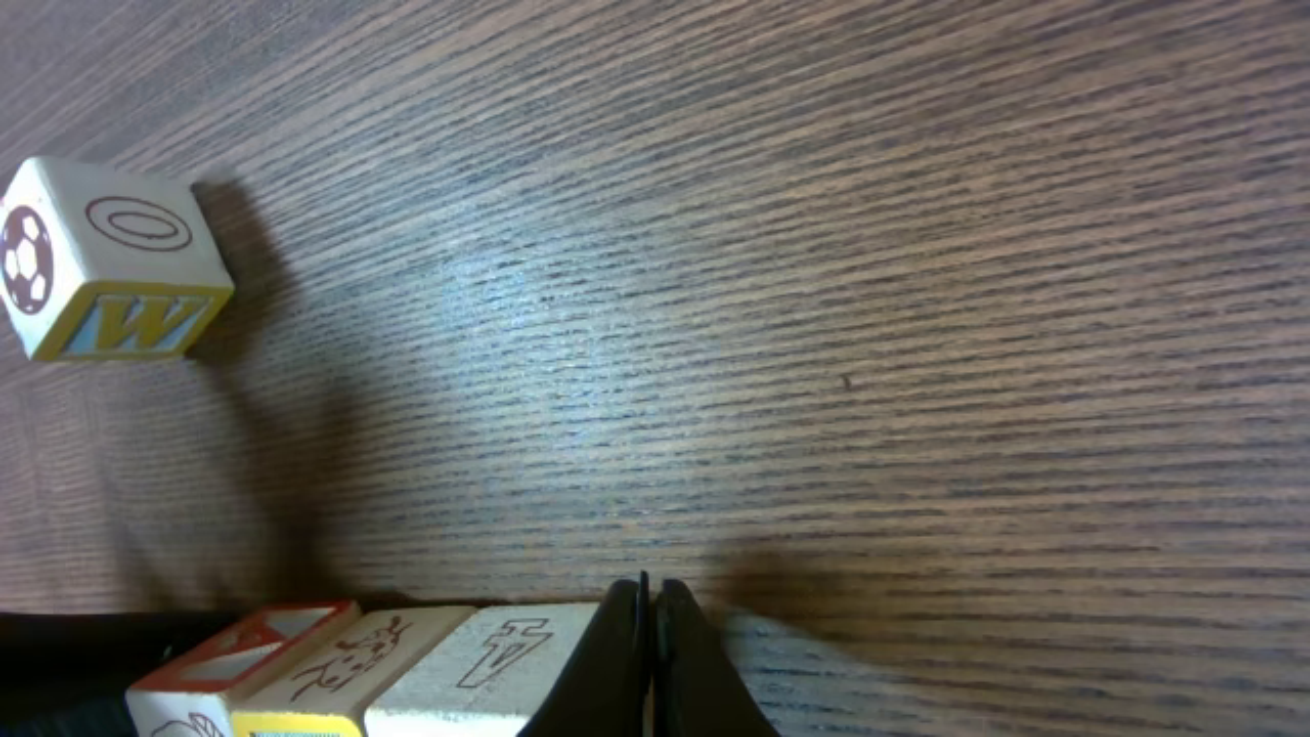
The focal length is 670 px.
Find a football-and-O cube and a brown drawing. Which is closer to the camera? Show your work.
Football-and-O cube: at (115, 275), depth ≈ 12.8 cm
Brown drawing: at (520, 635), depth ≈ 10.7 cm
Compare the depths: 10.7 < 12.8
Closer: brown drawing
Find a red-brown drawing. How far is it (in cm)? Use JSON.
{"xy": [361, 654], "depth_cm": 11.6}
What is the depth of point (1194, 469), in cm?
7.7
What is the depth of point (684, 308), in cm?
10.4
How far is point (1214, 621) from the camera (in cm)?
7.8
